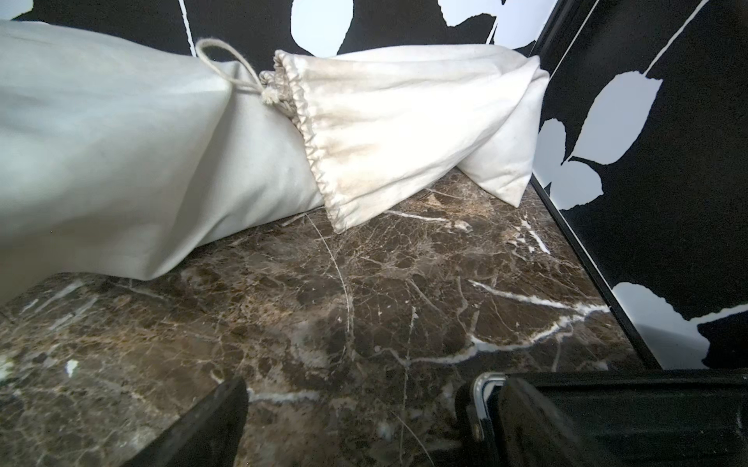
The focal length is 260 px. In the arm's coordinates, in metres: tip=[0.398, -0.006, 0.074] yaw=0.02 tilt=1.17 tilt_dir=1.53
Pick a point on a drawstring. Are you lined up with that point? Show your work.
Drawstring: pixel (269, 94)
Going straight down, the gripper lands at: (357, 419)
Error right in the image ≈ -0.072 m
Error up in the image ≈ 0.154 m
Image right, in the arm's axes = (cos(yaw), sin(yaw)) = (cos(0.02), sin(0.02)) = (1.000, 0.020)
Image up, in the arm's axes = (-sin(yaw), cos(yaw)) = (-0.020, 1.000)
Move = error right × image right + error up × image up = -0.072 × (1.000, 0.020) + 0.154 × (-0.020, 1.000) = (-0.075, 0.153) m
Target = tip + move = (0.398, -0.006) + (-0.075, 0.153) = (0.323, 0.147) m
Length of the move = √((-0.075)² + 0.153²) = 0.170 m
Lined up (within 0.02 m)? 0.170 ≥ 0.02, so no
